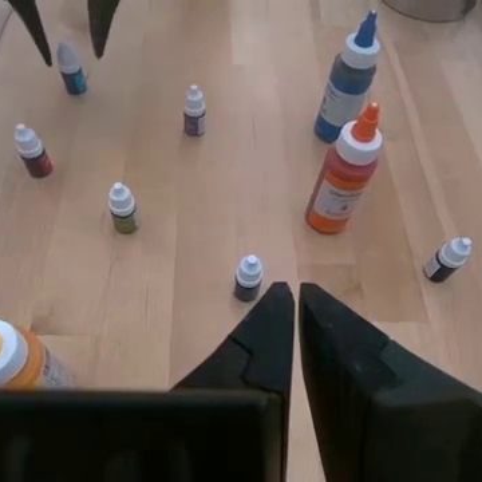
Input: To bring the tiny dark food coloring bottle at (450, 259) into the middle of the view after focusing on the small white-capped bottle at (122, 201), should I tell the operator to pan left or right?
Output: right
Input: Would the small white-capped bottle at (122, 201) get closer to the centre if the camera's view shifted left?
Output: yes
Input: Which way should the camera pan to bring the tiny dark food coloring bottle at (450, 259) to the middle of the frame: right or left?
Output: right
